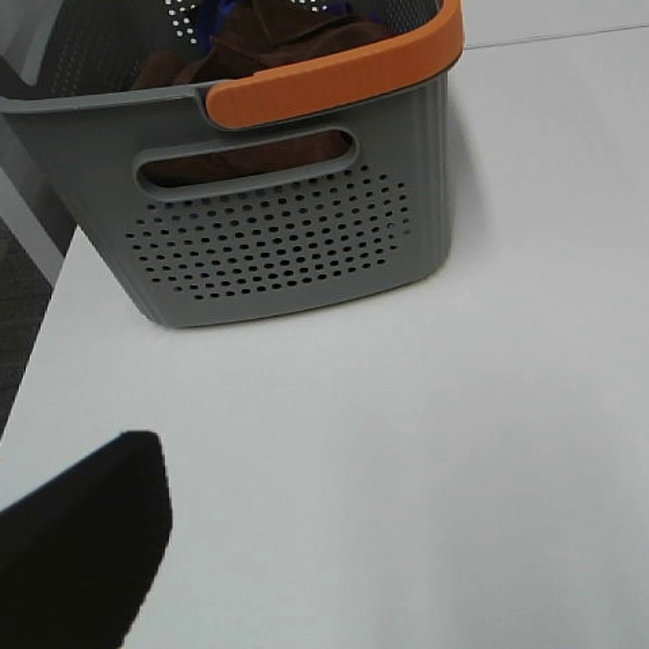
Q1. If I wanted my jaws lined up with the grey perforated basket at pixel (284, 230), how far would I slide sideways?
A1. left: 81 millimetres

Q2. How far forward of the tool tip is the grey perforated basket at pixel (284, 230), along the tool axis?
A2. 296 millimetres

